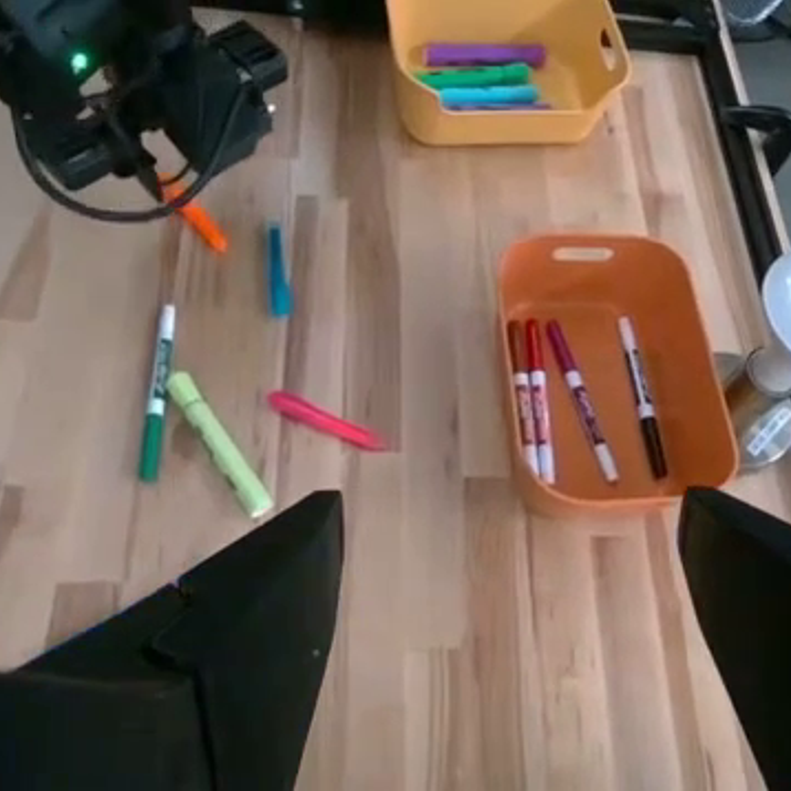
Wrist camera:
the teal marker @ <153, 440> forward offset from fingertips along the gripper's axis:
35.5 centimeters
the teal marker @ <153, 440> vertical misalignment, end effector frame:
14.8 centimeters down
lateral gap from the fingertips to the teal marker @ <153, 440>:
21.8 centimeters to the left
